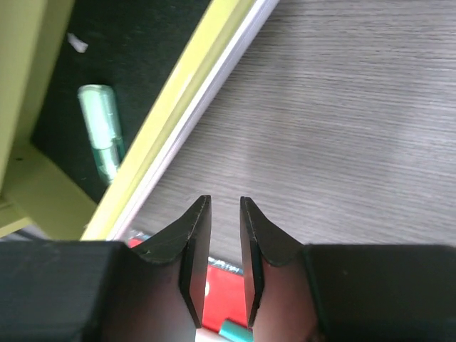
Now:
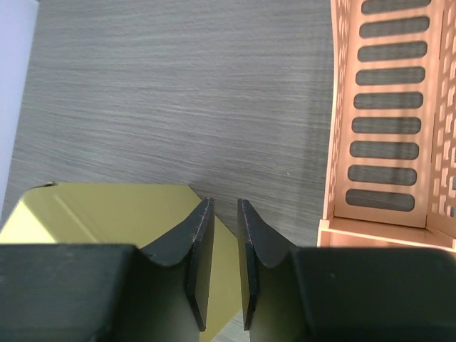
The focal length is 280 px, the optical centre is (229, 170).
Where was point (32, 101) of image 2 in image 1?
out of view
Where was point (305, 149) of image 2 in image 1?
out of view
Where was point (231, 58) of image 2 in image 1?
out of view
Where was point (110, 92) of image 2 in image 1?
out of view
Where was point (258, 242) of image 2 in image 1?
on the gripper
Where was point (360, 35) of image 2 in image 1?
out of view
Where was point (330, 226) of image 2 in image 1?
out of view
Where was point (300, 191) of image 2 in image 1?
out of view
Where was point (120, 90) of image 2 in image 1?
out of view
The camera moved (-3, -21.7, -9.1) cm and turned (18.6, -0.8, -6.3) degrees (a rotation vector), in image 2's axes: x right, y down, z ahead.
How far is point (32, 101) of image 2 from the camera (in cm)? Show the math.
Same point in image 1: out of view, so can't triangulate
Depth by eye ≈ 49.9 cm
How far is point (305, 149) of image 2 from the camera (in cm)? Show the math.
Same point in image 1: out of view, so can't triangulate
Depth by eye ≈ 29.5 cm
